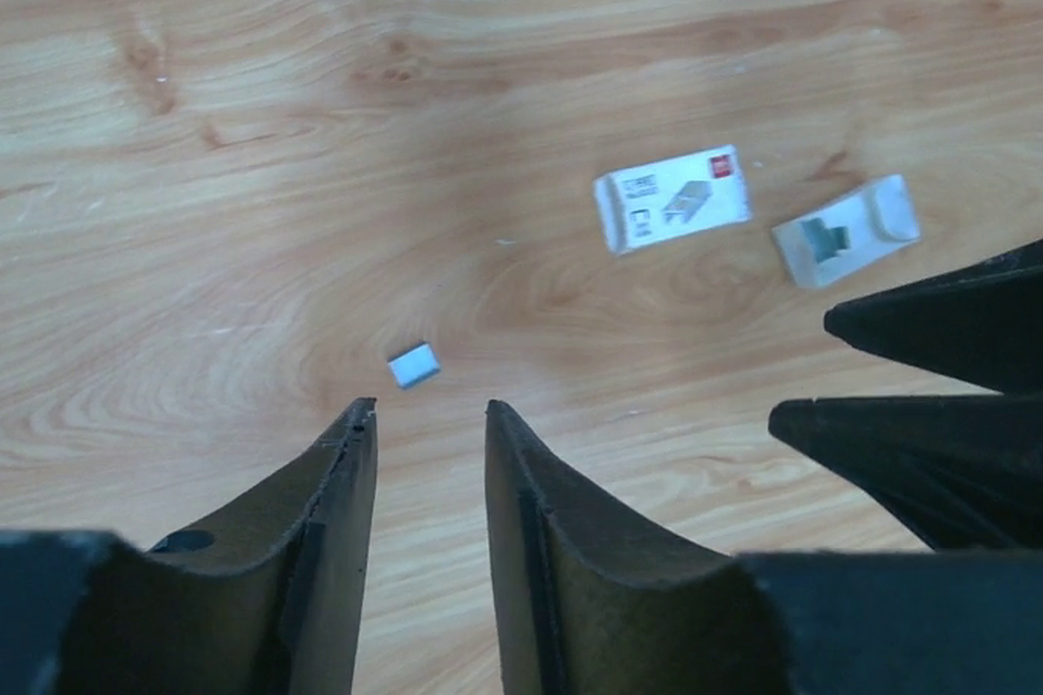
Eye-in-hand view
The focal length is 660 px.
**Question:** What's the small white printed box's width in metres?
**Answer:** About 0.030m, judging by the image.

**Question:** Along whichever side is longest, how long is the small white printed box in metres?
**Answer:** It comes to about 0.057m.

